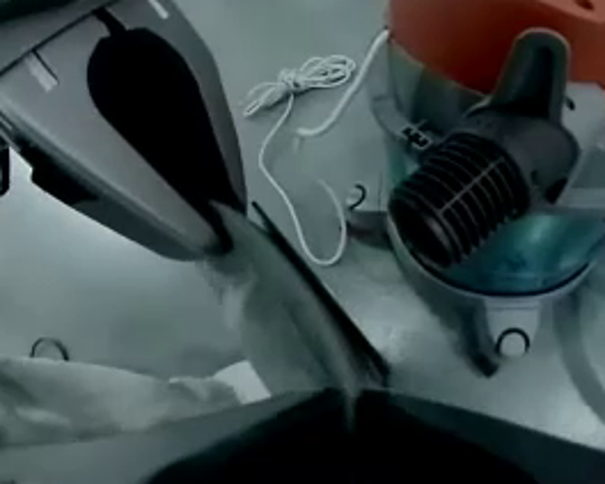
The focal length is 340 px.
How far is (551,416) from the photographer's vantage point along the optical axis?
0.381 m

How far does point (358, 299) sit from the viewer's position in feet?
1.790

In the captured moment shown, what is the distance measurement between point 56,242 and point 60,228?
0.042 meters

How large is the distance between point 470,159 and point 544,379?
0.441 m

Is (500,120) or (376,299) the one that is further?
(376,299)

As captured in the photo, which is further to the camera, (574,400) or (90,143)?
(574,400)

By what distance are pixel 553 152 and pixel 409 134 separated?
0.103m

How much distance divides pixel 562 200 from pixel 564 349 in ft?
1.201

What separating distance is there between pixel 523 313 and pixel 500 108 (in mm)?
309

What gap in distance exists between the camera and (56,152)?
9.3 centimetres

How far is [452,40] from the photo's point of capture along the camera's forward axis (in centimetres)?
16.5

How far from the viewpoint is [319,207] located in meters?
0.641

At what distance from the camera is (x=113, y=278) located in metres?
0.717

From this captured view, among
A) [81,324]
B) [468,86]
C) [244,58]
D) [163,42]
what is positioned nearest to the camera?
[163,42]

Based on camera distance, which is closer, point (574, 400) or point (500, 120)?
point (500, 120)

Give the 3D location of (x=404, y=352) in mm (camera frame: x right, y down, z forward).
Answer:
(148, 166, 490)

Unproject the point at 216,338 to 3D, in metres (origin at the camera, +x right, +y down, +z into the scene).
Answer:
(-0.149, 0.165, 0.589)

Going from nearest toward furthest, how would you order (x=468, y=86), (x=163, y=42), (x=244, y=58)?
(x=163, y=42)
(x=468, y=86)
(x=244, y=58)

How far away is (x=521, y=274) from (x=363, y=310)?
260 mm

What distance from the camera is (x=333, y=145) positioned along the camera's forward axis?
2.296 ft

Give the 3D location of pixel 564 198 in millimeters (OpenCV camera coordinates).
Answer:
(165, -26, 180)

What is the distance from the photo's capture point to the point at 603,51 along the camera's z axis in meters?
0.117

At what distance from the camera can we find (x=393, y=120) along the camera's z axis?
0.808 ft
